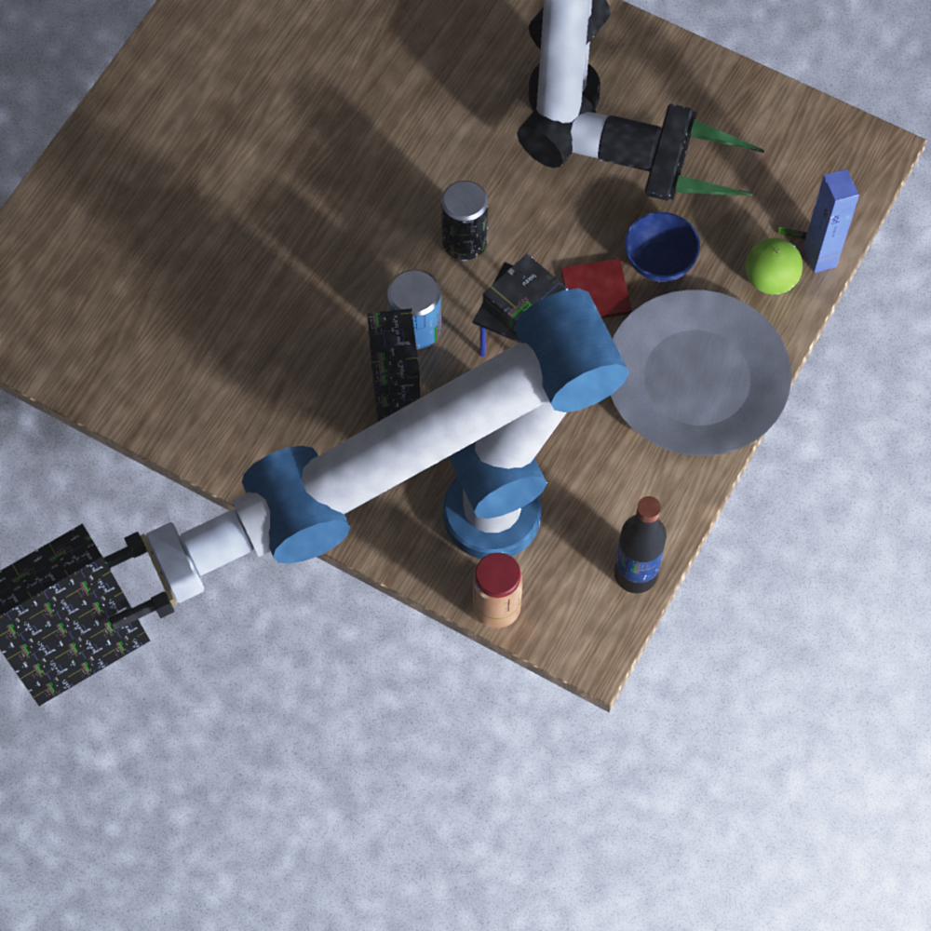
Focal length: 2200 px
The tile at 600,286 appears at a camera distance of 318 cm.
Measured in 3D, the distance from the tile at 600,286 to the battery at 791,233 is 29 cm.
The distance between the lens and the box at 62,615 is 268 cm.
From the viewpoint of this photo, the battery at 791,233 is 321 cm away.
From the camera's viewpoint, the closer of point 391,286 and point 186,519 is point 391,286.
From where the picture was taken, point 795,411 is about 386 cm away.
